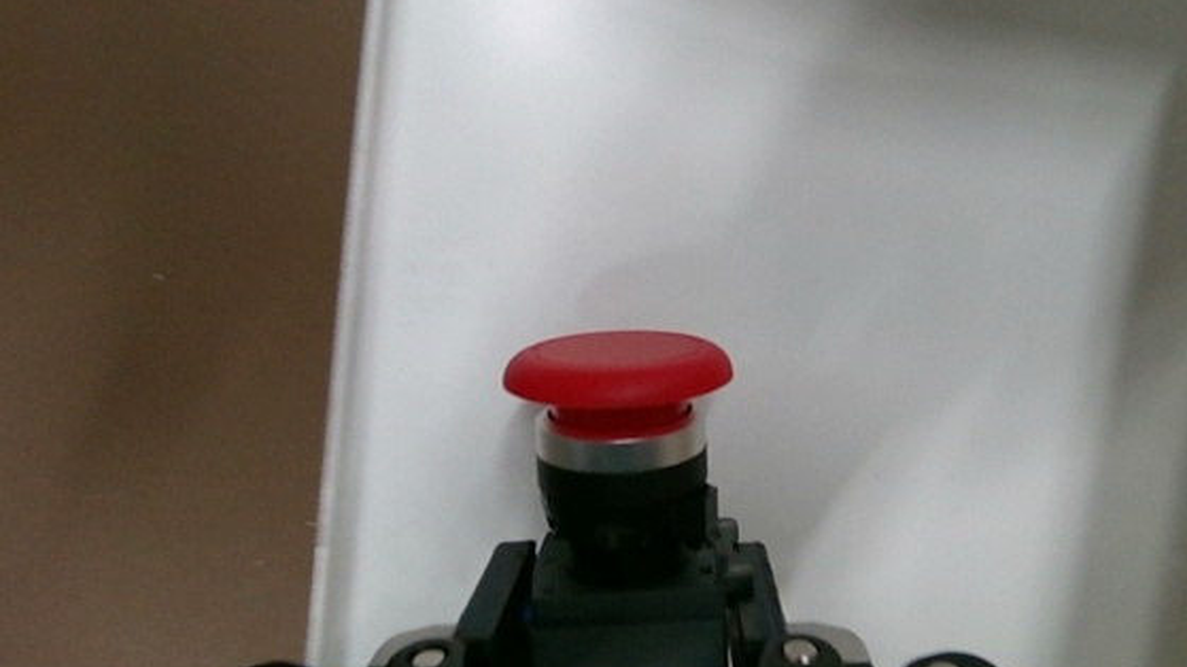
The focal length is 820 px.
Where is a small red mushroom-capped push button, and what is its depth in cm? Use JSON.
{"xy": [610, 387], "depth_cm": 12.9}
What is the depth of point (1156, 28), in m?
0.157
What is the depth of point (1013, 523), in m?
0.164
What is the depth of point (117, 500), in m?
0.303
